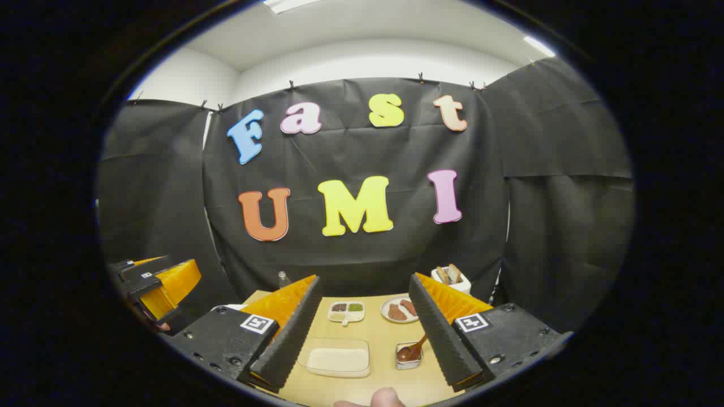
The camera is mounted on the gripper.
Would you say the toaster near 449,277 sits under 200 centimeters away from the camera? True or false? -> true
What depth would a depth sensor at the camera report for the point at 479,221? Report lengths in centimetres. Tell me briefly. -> 85.2 centimeters or so.
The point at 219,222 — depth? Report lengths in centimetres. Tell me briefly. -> About 79.0 centimeters.
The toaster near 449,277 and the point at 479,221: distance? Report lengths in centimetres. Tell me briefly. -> Estimated: 42.3 centimeters.
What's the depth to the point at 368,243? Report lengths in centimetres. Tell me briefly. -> Maybe 86.9 centimeters.
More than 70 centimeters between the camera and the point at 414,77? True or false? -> true
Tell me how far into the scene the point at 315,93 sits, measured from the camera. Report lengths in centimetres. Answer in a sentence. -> Its depth is about 82.4 centimeters.
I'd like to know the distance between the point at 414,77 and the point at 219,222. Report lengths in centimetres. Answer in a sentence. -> That's roughly 159.1 centimeters.
